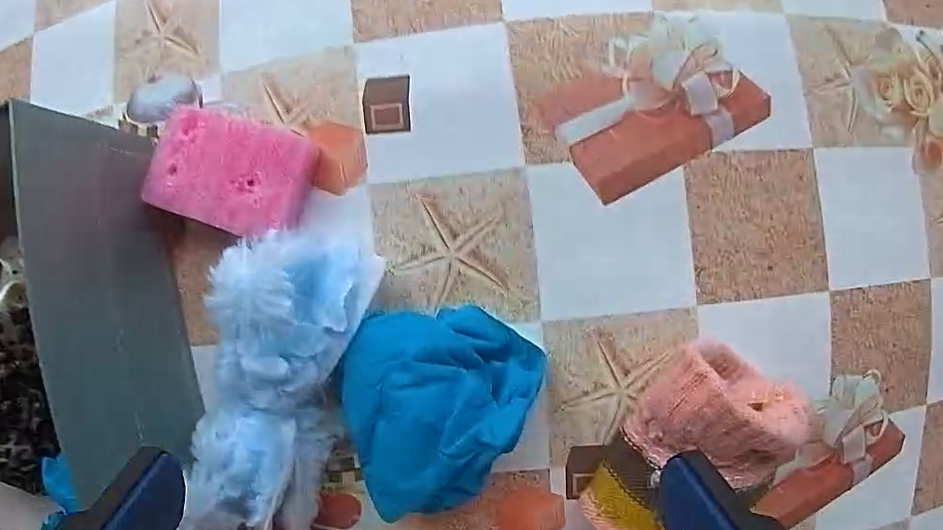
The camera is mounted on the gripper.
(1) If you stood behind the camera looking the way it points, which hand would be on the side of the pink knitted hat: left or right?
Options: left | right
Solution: right
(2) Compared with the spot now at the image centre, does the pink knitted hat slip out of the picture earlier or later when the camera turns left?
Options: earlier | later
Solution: earlier
